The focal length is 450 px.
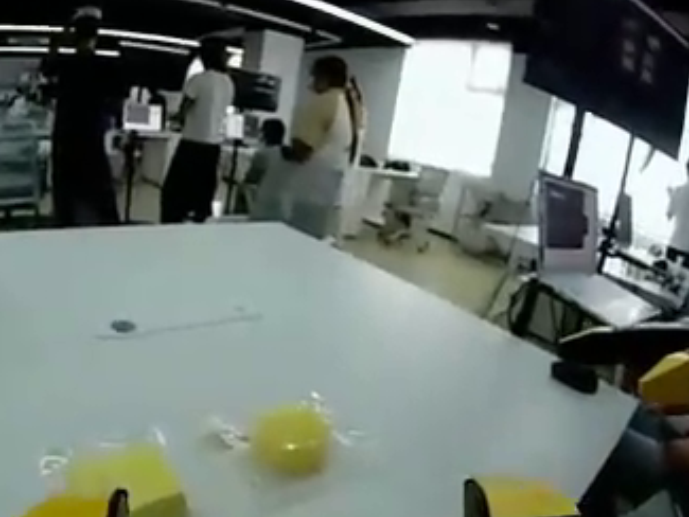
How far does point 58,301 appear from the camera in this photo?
2.118 feet

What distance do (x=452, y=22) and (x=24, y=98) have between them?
219.11 inches

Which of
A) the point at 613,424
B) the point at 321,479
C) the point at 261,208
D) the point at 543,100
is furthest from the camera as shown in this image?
the point at 543,100

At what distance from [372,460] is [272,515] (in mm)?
143

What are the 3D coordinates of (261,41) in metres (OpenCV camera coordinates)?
(-1.182, -3.335, 6.214)

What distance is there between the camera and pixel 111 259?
2.893 feet

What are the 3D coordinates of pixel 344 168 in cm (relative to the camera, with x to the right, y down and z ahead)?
(0.4, -47.8, 235.7)

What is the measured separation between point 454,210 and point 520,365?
14.993ft

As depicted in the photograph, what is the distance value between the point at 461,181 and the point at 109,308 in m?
4.895

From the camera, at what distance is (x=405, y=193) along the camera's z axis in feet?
16.504

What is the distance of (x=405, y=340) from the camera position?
0.794m

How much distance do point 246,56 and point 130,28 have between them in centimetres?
188.0

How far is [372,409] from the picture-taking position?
55.9cm

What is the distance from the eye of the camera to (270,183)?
2432 millimetres

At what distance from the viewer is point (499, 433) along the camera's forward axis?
0.554 m

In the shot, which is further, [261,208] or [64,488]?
[261,208]

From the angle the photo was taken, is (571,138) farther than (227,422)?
Yes

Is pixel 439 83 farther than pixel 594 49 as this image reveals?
Yes

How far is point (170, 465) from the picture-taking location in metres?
0.387

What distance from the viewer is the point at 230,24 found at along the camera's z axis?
6.140 metres

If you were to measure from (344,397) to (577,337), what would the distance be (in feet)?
1.139

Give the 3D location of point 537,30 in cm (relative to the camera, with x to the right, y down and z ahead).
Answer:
(40.8, -46.9, 78.2)

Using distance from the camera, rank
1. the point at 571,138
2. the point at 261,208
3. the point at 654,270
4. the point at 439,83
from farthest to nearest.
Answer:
the point at 439,83, the point at 261,208, the point at 654,270, the point at 571,138
